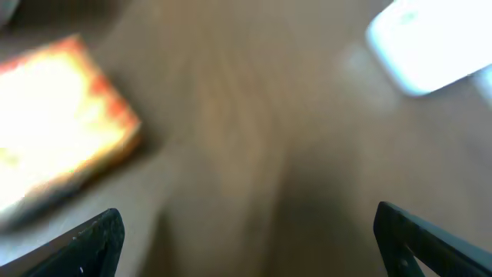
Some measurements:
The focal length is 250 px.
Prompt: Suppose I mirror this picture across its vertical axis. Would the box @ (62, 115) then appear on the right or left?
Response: Right

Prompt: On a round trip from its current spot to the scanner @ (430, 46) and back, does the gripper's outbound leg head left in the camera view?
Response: No

